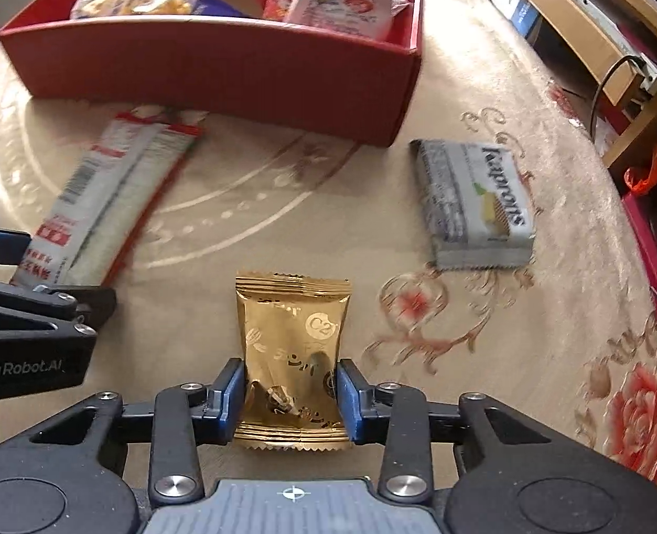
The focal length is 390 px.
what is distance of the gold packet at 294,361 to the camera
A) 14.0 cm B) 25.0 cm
A
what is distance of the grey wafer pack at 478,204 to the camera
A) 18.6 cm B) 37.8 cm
A
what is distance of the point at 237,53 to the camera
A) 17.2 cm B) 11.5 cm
A
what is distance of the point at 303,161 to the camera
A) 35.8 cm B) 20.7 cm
B
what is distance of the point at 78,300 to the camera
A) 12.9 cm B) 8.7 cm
A
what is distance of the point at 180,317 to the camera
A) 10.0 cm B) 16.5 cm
B
